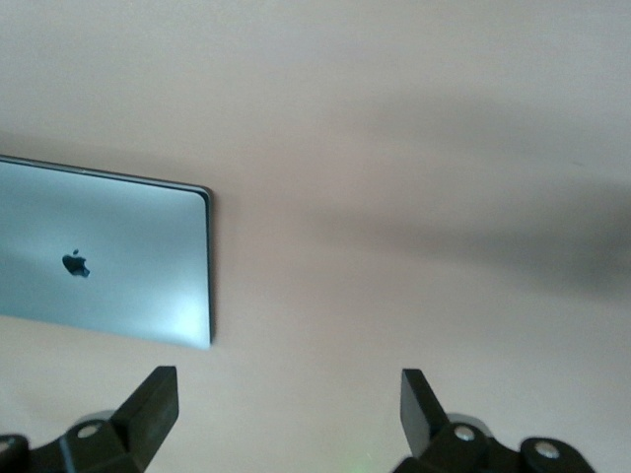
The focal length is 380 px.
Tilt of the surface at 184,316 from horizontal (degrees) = 1
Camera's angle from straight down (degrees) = 28
